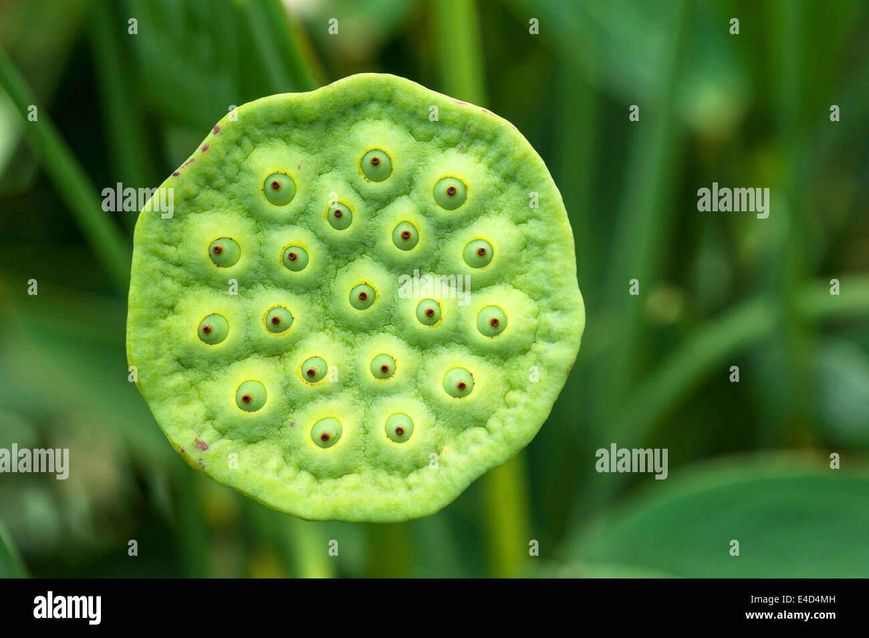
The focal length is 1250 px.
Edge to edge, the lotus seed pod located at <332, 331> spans 10 centimetres.
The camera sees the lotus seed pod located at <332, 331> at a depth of 27 centimetres.
